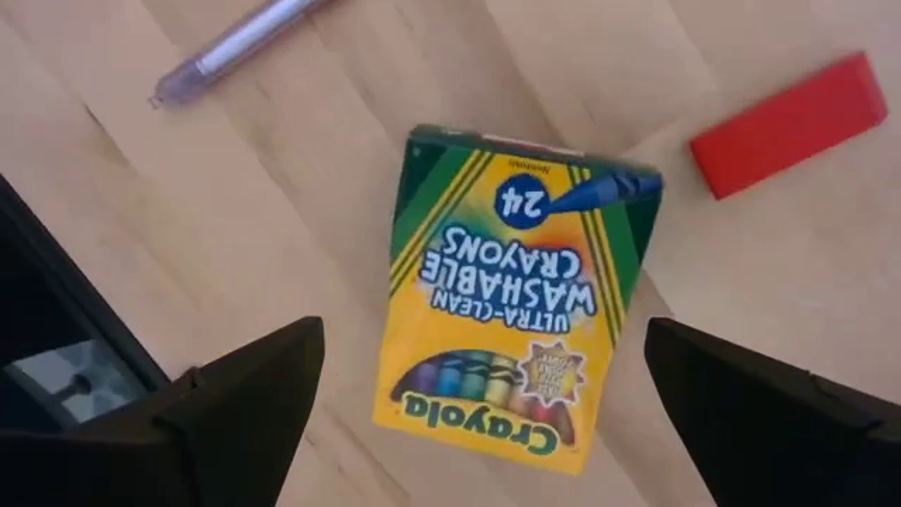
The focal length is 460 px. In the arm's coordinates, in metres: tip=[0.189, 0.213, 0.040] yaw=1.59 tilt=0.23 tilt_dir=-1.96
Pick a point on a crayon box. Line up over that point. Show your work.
Crayon box: at (520, 299)
Going straight down, the gripper lands at: (501, 295)
Offset right in the image ~ 0.005 m
Offset up in the image ~ -0.001 m
Image right, in the arm's axes = (cos(yaw), sin(yaw)) = (cos(1.59), sin(1.59)) = (-0.019, 1.000)
Image up, in the arm's axes = (-sin(yaw), cos(yaw)) = (-1.000, -0.019)
Move = offset right * image right + offset up * image up = 0.005 * (-0.019, 1.000) + (-0.001) * (-1.000, -0.019) = (0.001, 0.005) m
New position = tip + move = (0.189, 0.213) + (0.001, 0.005) = (0.190, 0.218) m
Length of the move = sqrt(0.001**2 + 0.005**2) = 0.005 m
Lined up to begin with (within 0.02 m)? 0.005 < 0.02, so yes
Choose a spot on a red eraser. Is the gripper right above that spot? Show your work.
Red eraser: at (789, 126)
Going straight down, the gripper lands at: (501, 295)
Offset right in the image ~ 0.076 m
Offset up in the image ~ 0.050 m
Image right, in the arm's axes = (cos(yaw), sin(yaw)) = (cos(1.59), sin(1.59)) = (-0.019, 1.000)
Image up, in the arm's axes = (-sin(yaw), cos(yaw)) = (-1.000, -0.019)
Move = offset right * image right + offset up * image up = 0.076 * (-0.019, 1.000) + 0.050 * (-1.000, -0.019) = (-0.051, 0.075) m
New position = tip + move = (0.189, 0.213) + (-0.051, 0.075) = (0.138, 0.288) m
Length of the move = sqrt((-0.051)**2 + 0.075**2) = 0.091 m
Lined up (within 0.02 m)? 0.091 >= 0.02, so no
